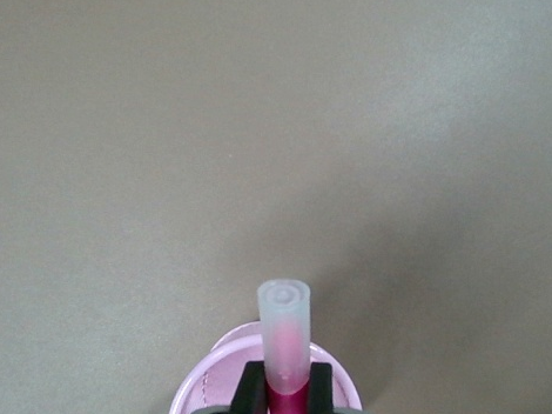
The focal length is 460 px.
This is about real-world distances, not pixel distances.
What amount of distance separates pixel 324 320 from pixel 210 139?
147 millimetres

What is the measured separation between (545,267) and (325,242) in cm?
16.6

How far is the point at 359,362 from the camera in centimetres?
30.1

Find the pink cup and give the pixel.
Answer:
(204, 389)

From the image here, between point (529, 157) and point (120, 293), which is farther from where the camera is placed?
point (529, 157)

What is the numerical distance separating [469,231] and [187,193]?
0.661ft

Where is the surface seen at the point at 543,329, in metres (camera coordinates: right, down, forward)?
(0.194, 0.089, 0.310)

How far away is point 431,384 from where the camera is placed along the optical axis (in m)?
0.300

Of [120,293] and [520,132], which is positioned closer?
[120,293]

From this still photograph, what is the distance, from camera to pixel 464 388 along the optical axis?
30.0cm

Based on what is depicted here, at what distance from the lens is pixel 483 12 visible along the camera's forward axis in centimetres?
34.9

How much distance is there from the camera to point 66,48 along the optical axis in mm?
329

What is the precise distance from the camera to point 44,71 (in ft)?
1.068

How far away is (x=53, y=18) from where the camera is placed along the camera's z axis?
0.332 m

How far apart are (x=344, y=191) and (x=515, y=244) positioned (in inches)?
5.22

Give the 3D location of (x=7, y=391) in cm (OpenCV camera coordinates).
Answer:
(-16.7, 11.5, 29.0)

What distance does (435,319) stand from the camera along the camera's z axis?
308 mm
